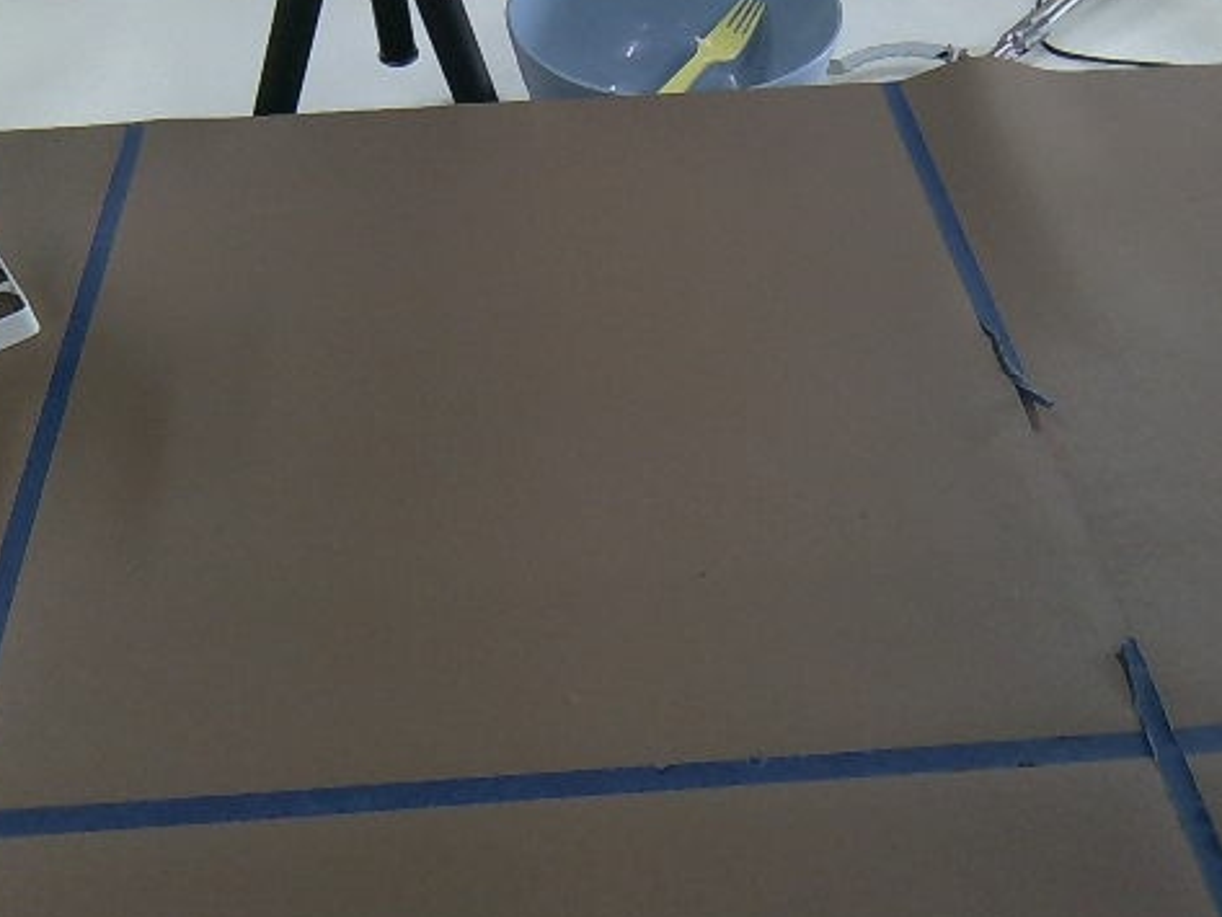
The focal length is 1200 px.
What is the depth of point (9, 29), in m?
0.889
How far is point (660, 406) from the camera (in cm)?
49.6
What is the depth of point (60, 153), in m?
0.612
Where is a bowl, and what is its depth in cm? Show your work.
Location: (608, 16)
Endpoints: (507, 18), (837, 4)
Size in the image = sqrt((837 - 507)**2 + (18 - 4)**2) = 330 px
True size ~ 19.6 cm
Distance = focal length * true size / size in the image = 1200 * 19.6 / 330 = 71.3 cm
